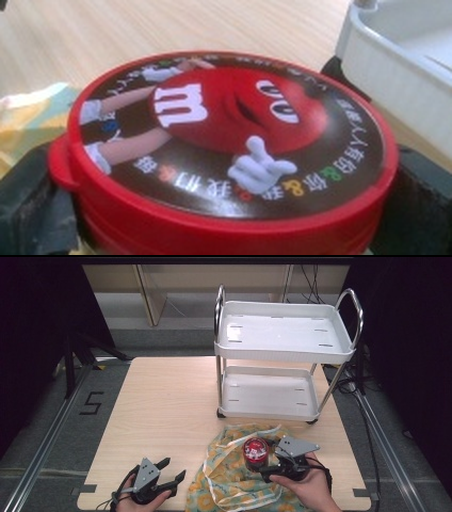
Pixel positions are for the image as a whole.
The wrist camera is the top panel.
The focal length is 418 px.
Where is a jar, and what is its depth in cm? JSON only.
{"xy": [225, 123], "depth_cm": 7.9}
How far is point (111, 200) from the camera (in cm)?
6.5
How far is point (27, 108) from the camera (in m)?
0.20
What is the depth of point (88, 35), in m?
0.35
